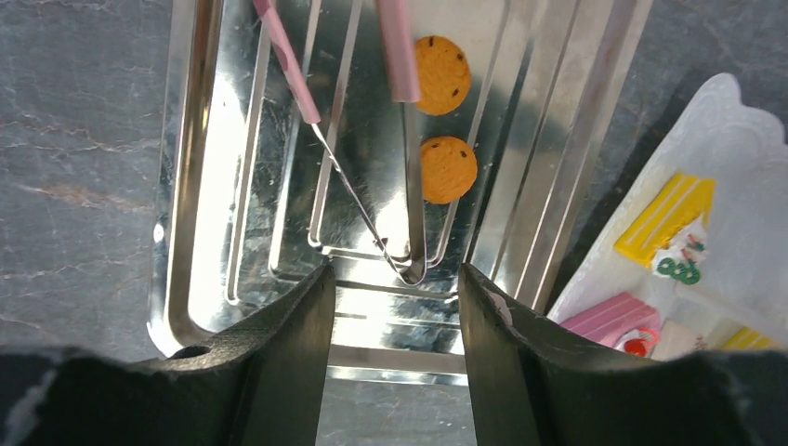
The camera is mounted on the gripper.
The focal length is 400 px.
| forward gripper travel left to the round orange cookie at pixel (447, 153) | 11.2 cm |
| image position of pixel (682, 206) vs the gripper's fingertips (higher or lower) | Higher |
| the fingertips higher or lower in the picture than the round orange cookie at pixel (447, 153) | Lower |
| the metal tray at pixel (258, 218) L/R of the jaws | Left |
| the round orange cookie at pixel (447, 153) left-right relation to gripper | Right |
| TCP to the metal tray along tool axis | 7.6 cm |
